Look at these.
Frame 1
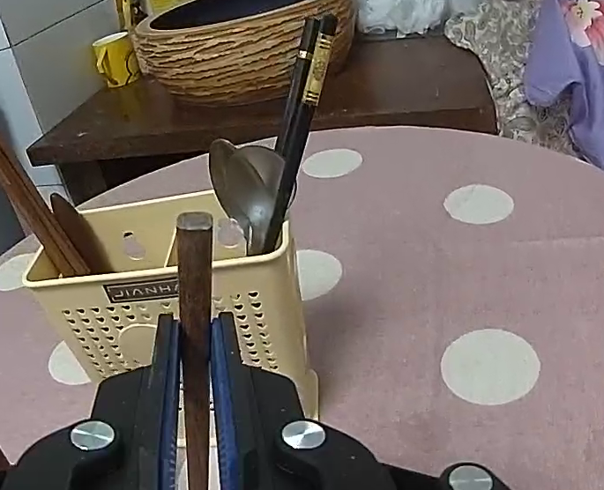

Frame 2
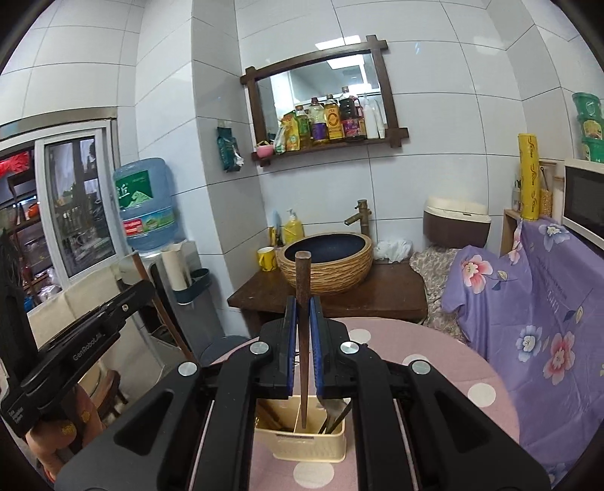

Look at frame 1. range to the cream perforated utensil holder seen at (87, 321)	27 cm
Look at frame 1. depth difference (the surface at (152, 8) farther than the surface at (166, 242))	75 cm
